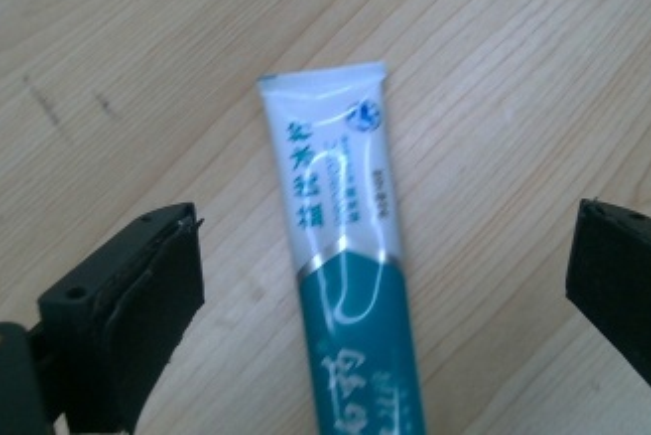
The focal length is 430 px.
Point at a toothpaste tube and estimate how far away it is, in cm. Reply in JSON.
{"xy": [346, 257], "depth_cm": 13.5}
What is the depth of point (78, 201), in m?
0.173
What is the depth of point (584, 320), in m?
0.140
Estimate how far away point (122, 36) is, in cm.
18.4
